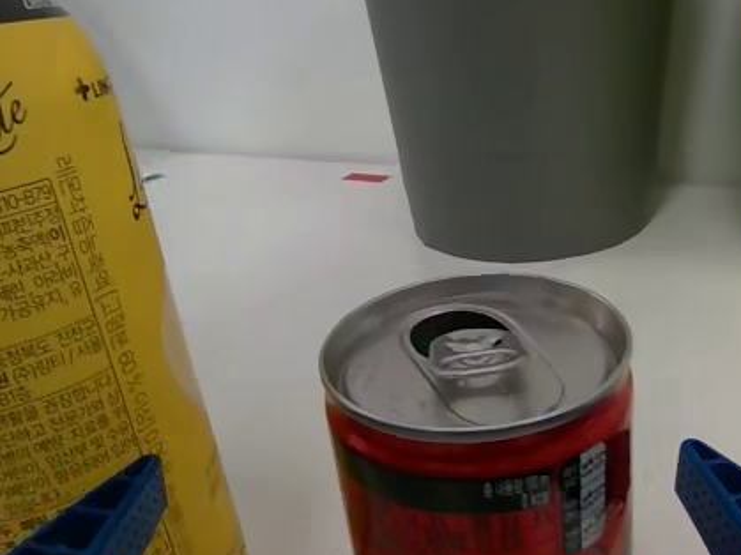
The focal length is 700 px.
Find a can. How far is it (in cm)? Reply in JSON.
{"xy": [485, 471], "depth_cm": 9.6}
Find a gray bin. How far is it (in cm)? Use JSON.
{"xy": [520, 4], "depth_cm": 33.7}
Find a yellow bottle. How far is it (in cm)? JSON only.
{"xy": [92, 354], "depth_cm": 12.1}
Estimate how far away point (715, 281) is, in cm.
35.6
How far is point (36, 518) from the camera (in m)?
0.12
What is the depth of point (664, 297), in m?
0.35
